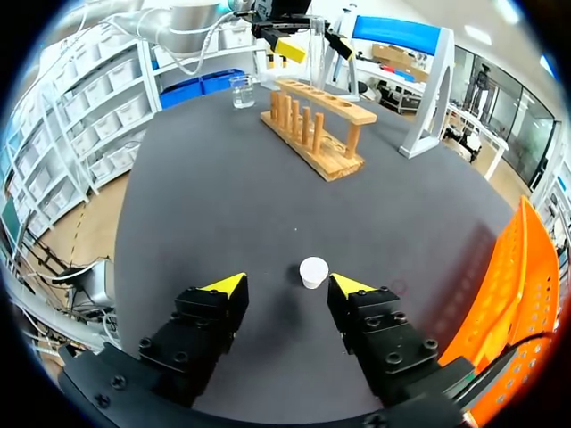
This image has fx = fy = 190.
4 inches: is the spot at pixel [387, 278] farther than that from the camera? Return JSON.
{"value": true}

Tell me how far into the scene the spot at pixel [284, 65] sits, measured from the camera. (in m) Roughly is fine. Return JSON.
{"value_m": 1.64}

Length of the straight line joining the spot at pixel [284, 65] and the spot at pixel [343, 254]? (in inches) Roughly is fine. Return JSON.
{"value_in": 86}

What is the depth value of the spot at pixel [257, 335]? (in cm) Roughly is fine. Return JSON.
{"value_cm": 12}

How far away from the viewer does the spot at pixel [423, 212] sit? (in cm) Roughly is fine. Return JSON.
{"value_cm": 20}

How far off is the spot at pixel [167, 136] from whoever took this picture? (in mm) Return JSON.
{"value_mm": 361}

